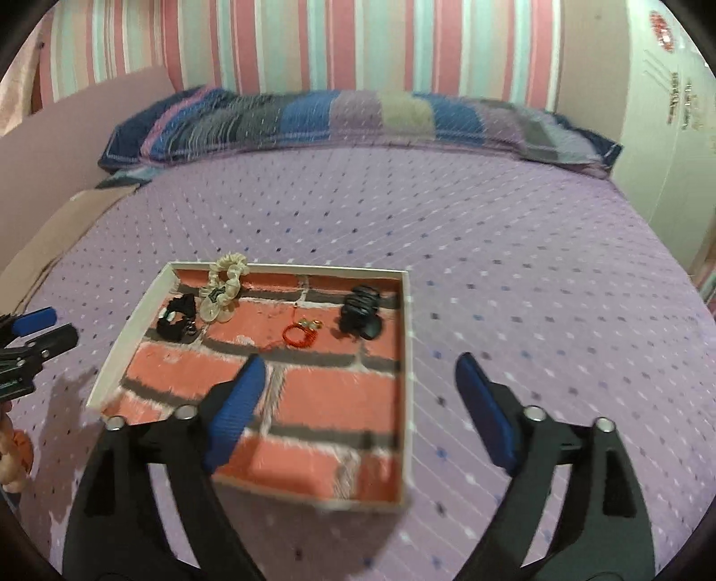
[request] Say whether the point at x=415, y=117 is located less than 130 cm from the camera that shot this. Answer in JSON.
[reply] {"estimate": true}
[request] Say whether the point at x=407, y=59 is located less than 200 cm from the camera that shot this. Answer in JSON.
[reply] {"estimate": true}
[request] Say whether the point at x=256, y=278 is located less than 60 cm from the camera that shot this. Answer in JSON.
[reply] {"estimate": true}
[request] Say whether the point at x=568, y=272 is located less than 63 cm from the camera that shot this. Answer in JSON.
[reply] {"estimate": true}
[request] Say whether the point at x=424, y=90 is located less than 170 cm from the camera that shot this. Answer in JSON.
[reply] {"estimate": true}
[request] Say whether the point at x=317, y=305 is located less than 50 cm from the camera that shot this. Answer in JSON.
[reply] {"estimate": true}
